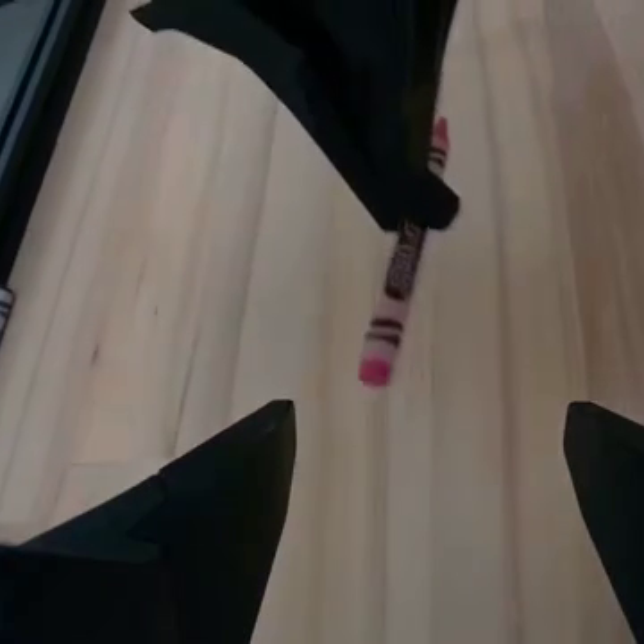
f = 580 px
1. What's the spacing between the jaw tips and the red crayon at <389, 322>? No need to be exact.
approx 4 cm
